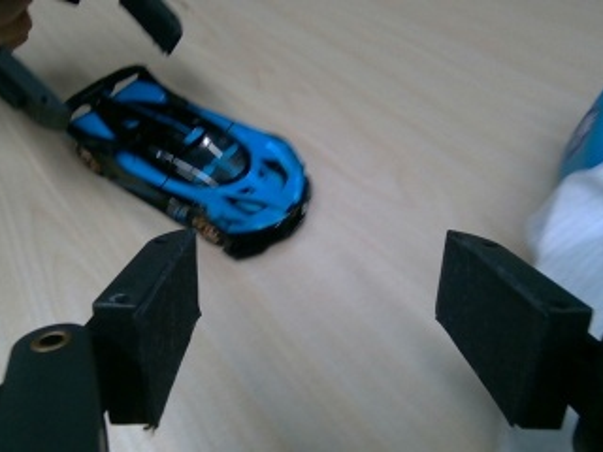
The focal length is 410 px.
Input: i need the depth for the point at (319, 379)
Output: Roughly 17 centimeters.
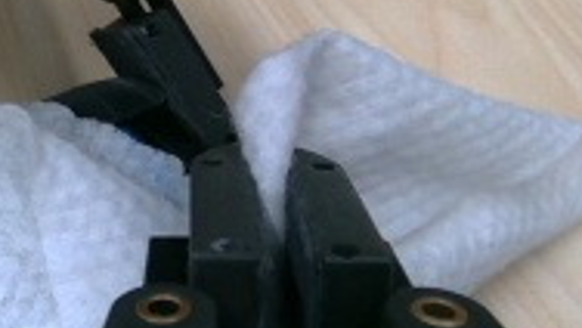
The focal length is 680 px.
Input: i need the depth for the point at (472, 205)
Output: Roughly 13 centimeters.
